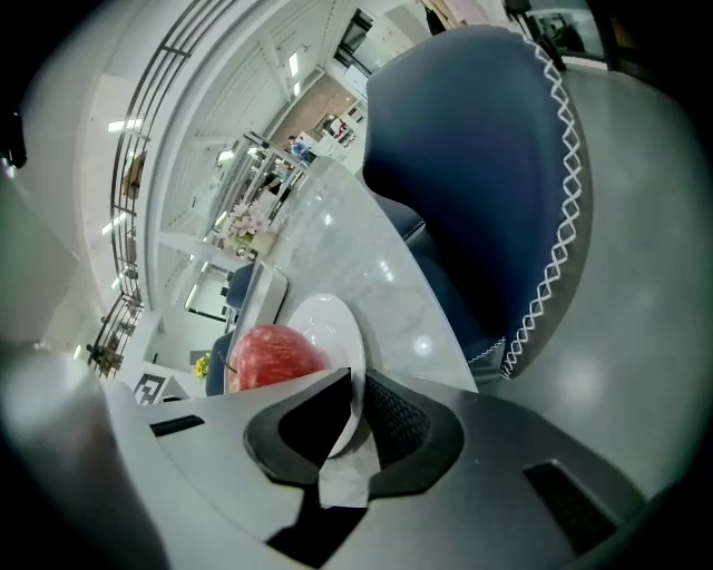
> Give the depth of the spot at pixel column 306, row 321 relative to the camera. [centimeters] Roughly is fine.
17 centimeters
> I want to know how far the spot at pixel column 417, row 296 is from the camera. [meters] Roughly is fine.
0.11 meters
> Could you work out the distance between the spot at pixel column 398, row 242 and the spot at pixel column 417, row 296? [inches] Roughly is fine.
2 inches
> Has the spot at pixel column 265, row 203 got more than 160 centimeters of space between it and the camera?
yes
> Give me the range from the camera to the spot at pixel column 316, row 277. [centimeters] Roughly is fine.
21 centimeters
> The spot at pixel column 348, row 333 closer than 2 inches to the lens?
no
